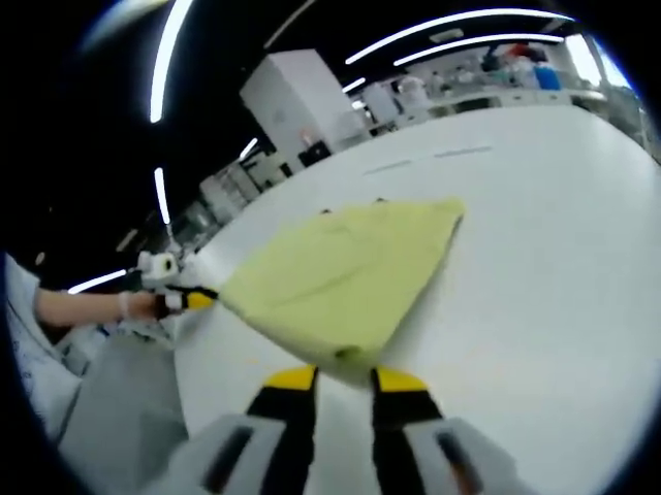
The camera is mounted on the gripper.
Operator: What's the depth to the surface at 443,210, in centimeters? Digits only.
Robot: 20.1
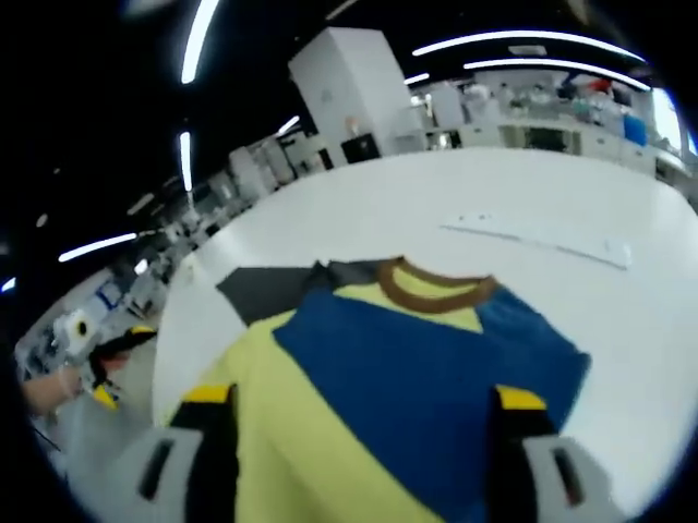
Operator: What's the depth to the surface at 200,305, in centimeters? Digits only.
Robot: 46.7
